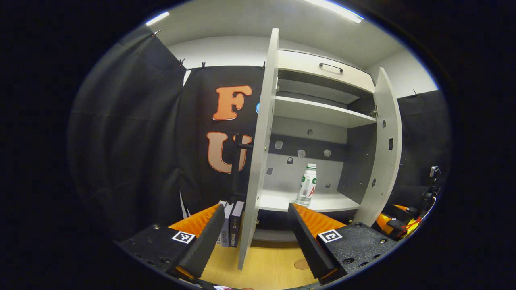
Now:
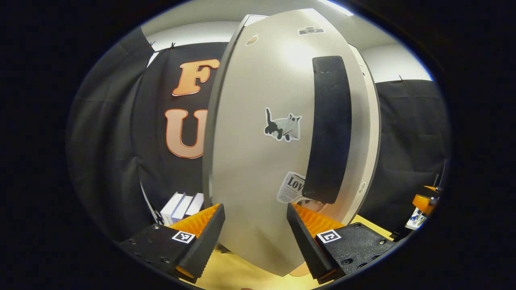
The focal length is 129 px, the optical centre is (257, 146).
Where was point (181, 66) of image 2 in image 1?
[217, 90]
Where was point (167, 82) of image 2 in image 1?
[205, 103]
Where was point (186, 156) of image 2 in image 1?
[226, 171]
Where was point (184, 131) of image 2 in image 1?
[224, 151]
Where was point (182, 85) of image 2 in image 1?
[220, 110]
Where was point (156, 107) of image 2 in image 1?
[197, 126]
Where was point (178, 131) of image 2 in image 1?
[219, 151]
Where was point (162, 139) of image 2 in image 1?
[203, 156]
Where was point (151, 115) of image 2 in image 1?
[192, 133]
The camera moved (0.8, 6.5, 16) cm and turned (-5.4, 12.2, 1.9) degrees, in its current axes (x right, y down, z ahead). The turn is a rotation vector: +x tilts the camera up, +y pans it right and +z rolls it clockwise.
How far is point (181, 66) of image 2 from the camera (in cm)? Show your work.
Match in image 1: (217, 90)
Lens distortion: too large to triangulate
Depth ≈ 59.4 cm
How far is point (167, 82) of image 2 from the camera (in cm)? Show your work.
Match in image 1: (205, 103)
Lens distortion: too large to triangulate
Depth ≈ 58.7 cm
